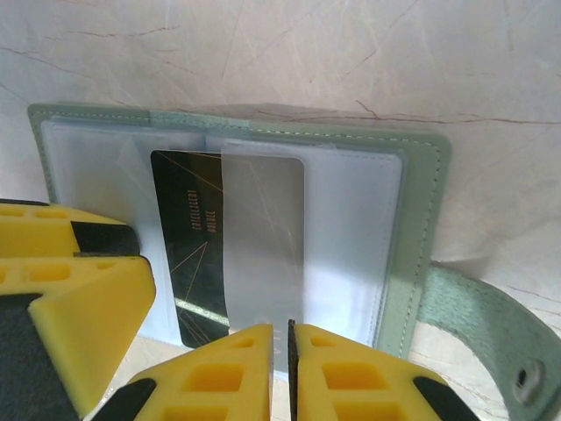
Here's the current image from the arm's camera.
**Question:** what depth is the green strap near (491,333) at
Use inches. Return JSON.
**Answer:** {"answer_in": 3.8}

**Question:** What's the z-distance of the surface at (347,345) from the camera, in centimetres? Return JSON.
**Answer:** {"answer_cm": 7.5}

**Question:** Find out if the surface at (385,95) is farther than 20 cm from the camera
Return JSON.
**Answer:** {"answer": false}

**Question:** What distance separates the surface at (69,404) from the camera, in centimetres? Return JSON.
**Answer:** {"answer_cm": 8.3}

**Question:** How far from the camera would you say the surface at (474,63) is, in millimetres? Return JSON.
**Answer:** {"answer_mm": 86}

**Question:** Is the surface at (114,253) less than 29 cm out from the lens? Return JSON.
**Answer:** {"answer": true}

